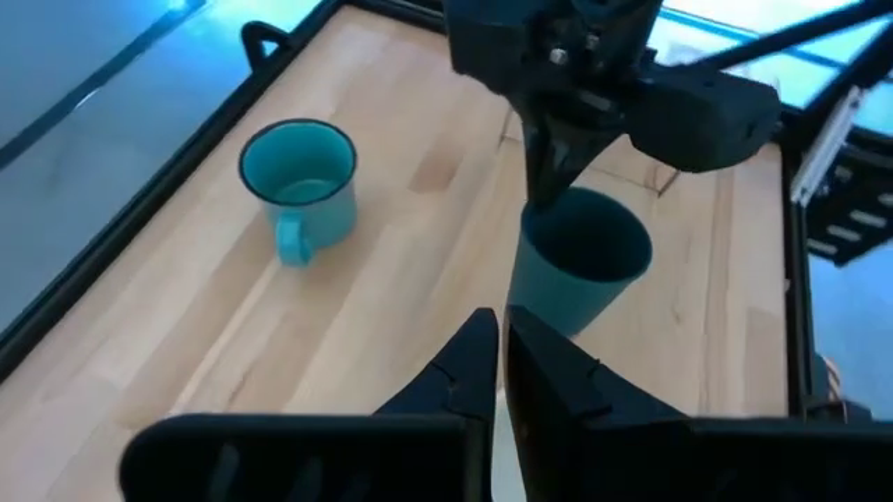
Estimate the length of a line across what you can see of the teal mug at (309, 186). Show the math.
Real span ≈ 13.6 cm
Endpoints: (278, 122), (336, 242)
Span in pixels = √((336 − 278)² + (242 − 122)²) = 133 px
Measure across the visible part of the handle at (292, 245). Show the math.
Real span ≈ 5.5 cm
Endpoints: (281, 215), (301, 267)
Span in pixels = √((301 − 281)² + (267 − 215)²) = 56 px
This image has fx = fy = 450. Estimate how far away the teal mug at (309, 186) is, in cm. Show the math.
Distance = focal length × real span / span in pixels = 450 × 13.6 / 133 = 46.0 cm
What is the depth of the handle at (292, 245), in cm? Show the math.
Distance = focal length × real span / span in pixels = 450 × 5.5 / 56 = 44.2 cm
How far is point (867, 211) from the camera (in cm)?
68.4
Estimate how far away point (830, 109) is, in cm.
60.0
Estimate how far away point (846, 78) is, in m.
0.57
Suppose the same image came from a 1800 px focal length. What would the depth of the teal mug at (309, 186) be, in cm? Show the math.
Distance = focal length × real span / span in pixels = 1800 × 13.6 / 133 = 184.1 cm
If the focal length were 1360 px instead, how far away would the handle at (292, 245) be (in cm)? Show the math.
Distance = focal length × real span / span in pixels = 1360 × 5.5 / 56 = 133.6 cm
